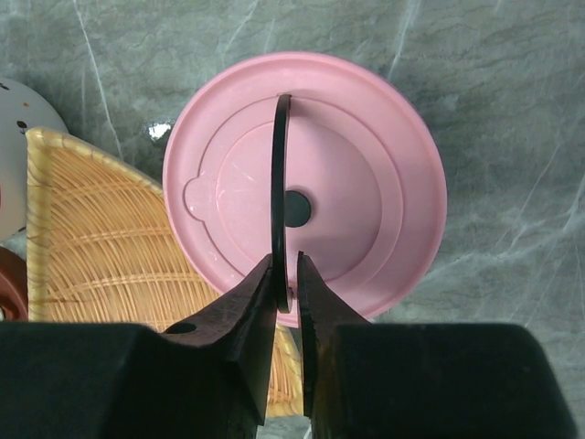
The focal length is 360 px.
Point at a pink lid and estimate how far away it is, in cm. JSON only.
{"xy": [306, 187], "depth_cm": 14.8}
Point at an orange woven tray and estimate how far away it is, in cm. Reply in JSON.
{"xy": [91, 238], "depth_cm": 25.5}
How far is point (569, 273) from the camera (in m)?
0.206
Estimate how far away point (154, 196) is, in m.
0.216
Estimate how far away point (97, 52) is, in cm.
23.9
